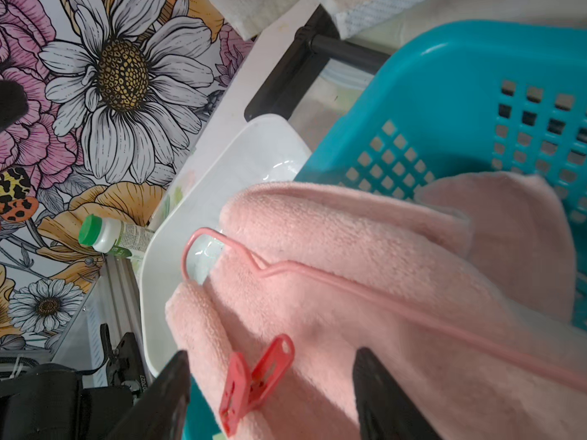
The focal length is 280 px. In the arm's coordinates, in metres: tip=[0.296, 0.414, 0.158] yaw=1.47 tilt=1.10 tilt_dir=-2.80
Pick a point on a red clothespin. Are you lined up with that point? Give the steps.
Red clothespin: pixel (254, 380)
Going straight down, the gripper lands at: (345, 359)
Offset right in the image ≈ -0.039 m
Offset up in the image ≈ -0.009 m
Image right, in the arm's axes = (cos(yaw), sin(yaw)) = (cos(1.47), sin(1.47)) = (0.101, 0.995)
Image up, in the arm's axes = (-sin(yaw), cos(yaw)) = (-0.995, 0.101)
Move = offset right × image right + offset up × image up = -0.039 × (0.101, 0.995) + (-0.009) × (-0.995, 0.101) = (0.005, -0.040) m
Target = tip + move = (0.296, 0.414) + (0.005, -0.040) = (0.301, 0.374) m
Distance to move = √(0.005² + (-0.040)²) = 0.040 m
Lined up (within 0.02 m)? 0.040 ≥ 0.02, so no
